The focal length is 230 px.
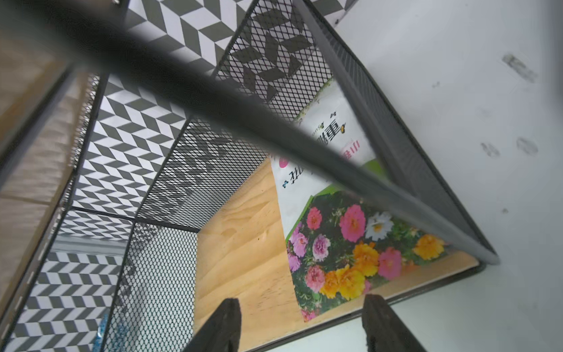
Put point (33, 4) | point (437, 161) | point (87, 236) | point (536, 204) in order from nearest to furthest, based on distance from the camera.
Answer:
1. point (33, 4)
2. point (536, 204)
3. point (437, 161)
4. point (87, 236)

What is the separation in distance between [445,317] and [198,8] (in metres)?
0.325

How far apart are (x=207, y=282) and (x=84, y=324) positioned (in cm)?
62.8

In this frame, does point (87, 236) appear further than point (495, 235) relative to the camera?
Yes

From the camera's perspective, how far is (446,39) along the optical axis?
0.150 meters

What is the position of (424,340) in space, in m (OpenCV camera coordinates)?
(0.070, 0.076, 0.113)

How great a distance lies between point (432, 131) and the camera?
13.9cm

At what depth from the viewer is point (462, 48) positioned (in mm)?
141

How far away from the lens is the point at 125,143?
37.8cm

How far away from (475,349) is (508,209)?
6.0 cm

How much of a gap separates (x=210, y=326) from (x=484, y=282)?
0.120 m

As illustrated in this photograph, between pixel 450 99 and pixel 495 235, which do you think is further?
pixel 450 99

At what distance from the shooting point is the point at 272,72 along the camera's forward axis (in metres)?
0.281

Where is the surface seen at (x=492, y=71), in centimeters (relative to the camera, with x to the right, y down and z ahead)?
(11.8, -5.5, 12.6)

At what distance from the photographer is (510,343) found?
94mm

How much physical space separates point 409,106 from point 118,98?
0.360 metres

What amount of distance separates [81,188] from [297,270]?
547 mm

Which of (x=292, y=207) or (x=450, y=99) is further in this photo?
(x=292, y=207)

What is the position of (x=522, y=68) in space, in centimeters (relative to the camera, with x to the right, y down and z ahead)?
(12.4, -5.2, 11.7)

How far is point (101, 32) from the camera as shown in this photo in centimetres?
3.6

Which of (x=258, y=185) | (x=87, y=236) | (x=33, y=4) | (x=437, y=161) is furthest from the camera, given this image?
(x=87, y=236)

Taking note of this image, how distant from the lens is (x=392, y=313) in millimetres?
77

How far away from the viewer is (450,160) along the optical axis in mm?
128
